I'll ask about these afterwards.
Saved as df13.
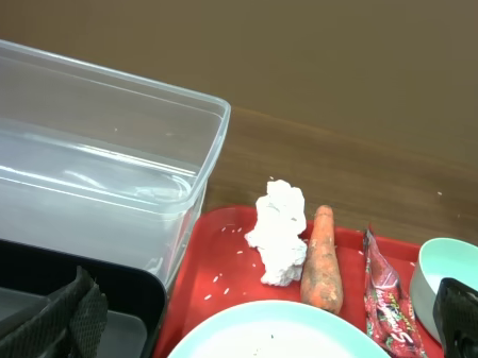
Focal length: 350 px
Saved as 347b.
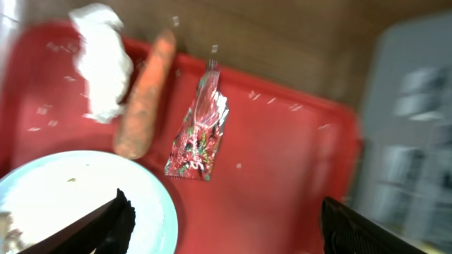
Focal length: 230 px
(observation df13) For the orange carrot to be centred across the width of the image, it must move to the left.
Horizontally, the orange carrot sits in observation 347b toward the left.
